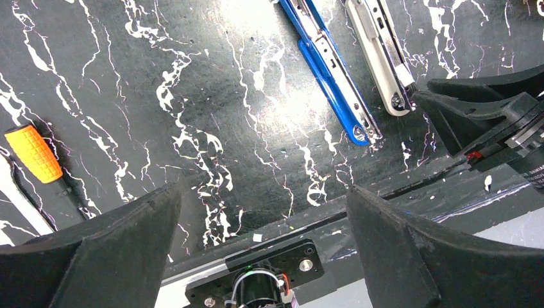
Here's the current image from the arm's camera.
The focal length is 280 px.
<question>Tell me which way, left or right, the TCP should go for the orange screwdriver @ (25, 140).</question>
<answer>left</answer>
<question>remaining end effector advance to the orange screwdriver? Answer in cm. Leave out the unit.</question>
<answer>10.9</answer>
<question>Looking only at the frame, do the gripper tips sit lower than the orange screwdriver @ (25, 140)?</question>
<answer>yes</answer>
